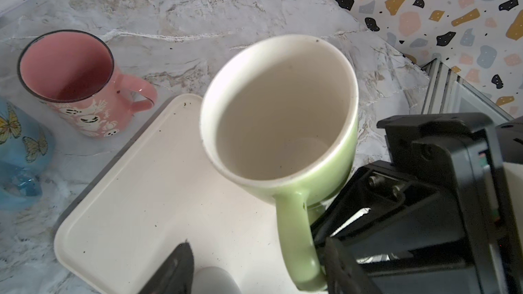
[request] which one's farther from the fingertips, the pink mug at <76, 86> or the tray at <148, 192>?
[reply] the pink mug
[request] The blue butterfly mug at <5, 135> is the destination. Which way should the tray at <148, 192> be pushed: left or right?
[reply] left
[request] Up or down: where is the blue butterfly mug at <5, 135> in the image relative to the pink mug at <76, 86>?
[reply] down
